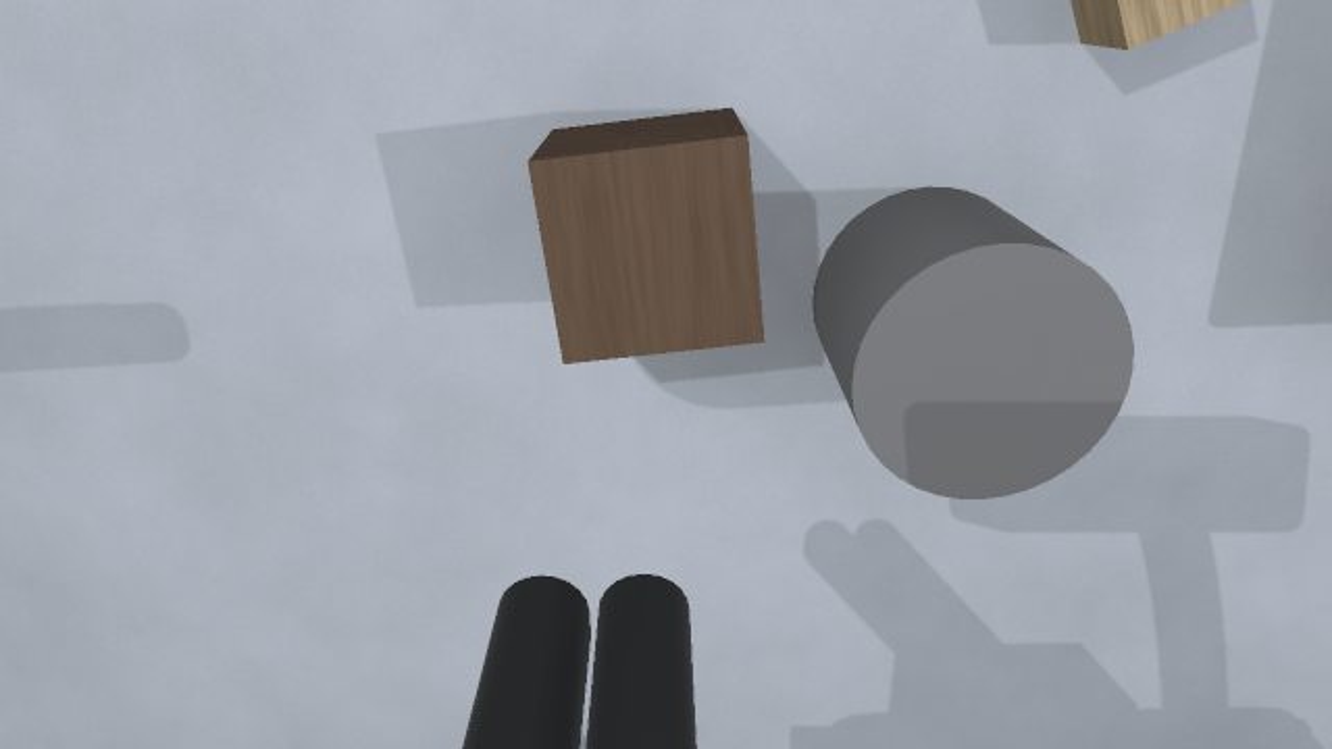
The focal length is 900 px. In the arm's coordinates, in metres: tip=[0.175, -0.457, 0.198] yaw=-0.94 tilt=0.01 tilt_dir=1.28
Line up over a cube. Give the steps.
Cube: at (650, 236)
Spot straight below the gripper: (628, 308)
Gap right in the image ≈ 0.006 m
Gap up in the image ≈ 0.027 m
Image right, in the arm's axes = (cos(yaw), sin(yaw)) = (cos(-0.94), sin(-0.94)) = (0.590, -0.808)
Image up, in the arm's axes = (-sin(yaw), cos(yaw)) = (0.808, 0.590)
Move = gap right × image right + gap up × image up = 0.006 × (0.590, -0.808) + 0.027 × (0.808, 0.590) = (0.025, 0.011) m
Target = tip + move = (0.175, -0.457) + (0.025, 0.011) = (0.200, -0.446) m
Length of the move = √(0.025² + 0.011²) = 0.027 m
Lined up before the move (within 0.02 m)? 0.027 ≥ 0.02, so no
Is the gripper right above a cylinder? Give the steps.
Cylinder: at (970, 344)
Spot straight below the gripper: (628, 308)
Gap right in the image ≈ 0.064 m
Gap up in the image ≈ 0.009 m, ignoring height (the point only appears below the landing spot because of the viewpoint)
Image right, in the arm's axes = (cos(yaw), sin(yaw)) = (cos(-0.94), sin(-0.94)) = (0.590, -0.808)
Image up, in the arm's axes = (-sin(yaw), cos(yaw)) = (0.808, 0.590)
Move = gap right × image right + gap up × image up = 0.064 × (0.590, -0.808) + 0.009 × (0.808, 0.590) = (0.045, -0.046) m
Target = tip + move = (0.175, -0.457) + (0.045, -0.046) = (0.220, -0.503) m
Length of the move = √(0.045² + (-0.046)²) = 0.064 m
Lined up (within 0.02 m)? 0.064 ≥ 0.02, so no
